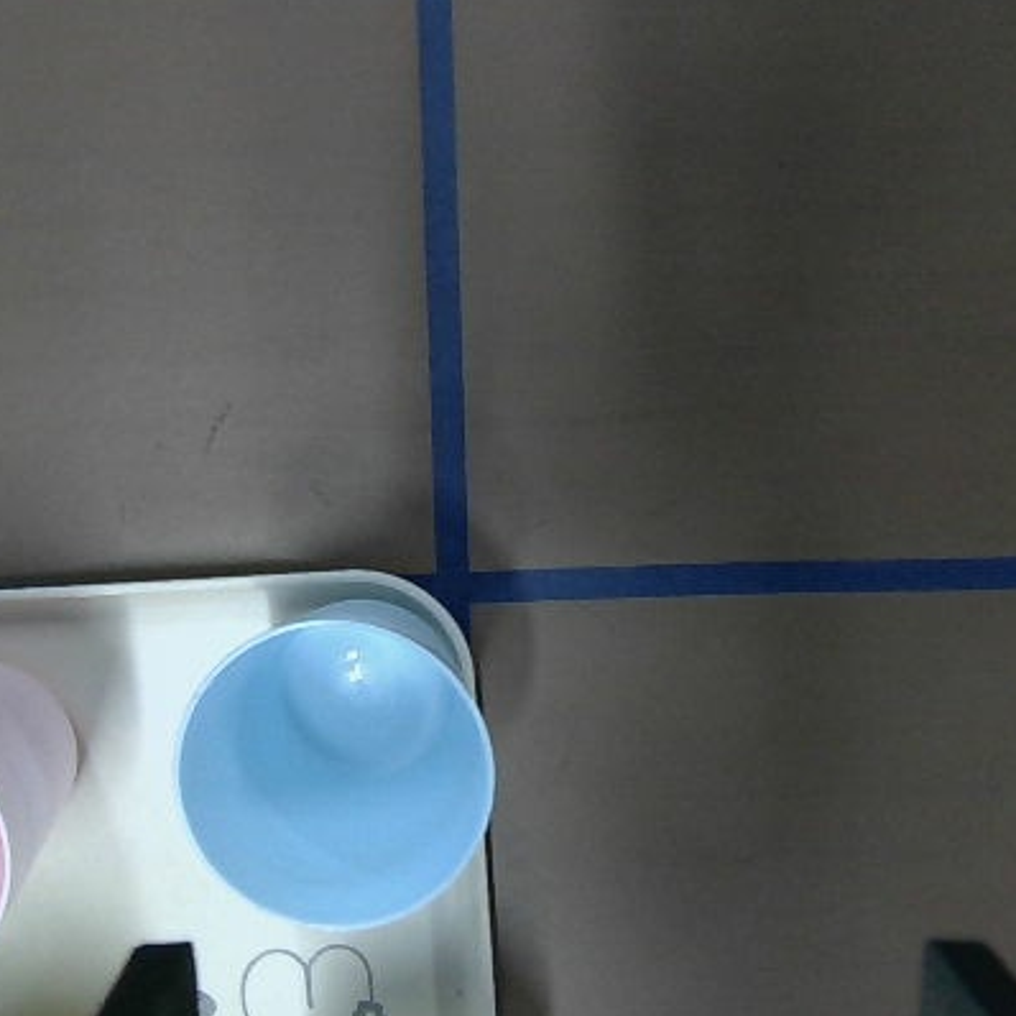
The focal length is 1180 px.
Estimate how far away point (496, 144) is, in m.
0.327
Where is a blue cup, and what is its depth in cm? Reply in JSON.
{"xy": [333, 754], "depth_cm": 34.6}
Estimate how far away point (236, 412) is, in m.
0.336
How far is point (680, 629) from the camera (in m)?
0.347
